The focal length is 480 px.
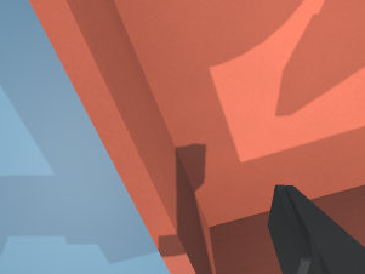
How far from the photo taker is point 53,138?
15.6 centimetres

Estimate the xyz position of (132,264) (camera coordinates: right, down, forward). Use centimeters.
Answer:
(-2.0, 5.1, 18.9)

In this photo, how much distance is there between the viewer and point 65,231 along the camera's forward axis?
0.583ft

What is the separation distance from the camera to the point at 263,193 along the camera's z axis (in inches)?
6.65

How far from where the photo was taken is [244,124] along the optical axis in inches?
6.05

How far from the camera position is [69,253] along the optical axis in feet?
0.603

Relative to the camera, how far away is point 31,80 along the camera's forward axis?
14.4cm

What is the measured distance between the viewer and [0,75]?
0.468 ft

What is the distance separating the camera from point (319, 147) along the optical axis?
160 millimetres

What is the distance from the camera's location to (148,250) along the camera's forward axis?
0.185 meters
